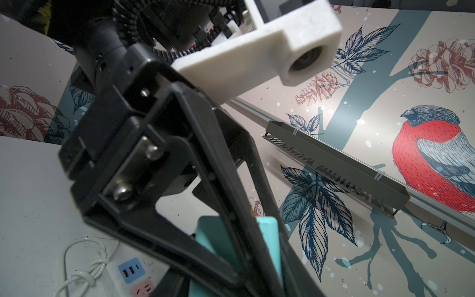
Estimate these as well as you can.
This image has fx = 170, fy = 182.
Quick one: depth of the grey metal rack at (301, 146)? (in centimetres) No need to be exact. About 50 centimetres from the camera.
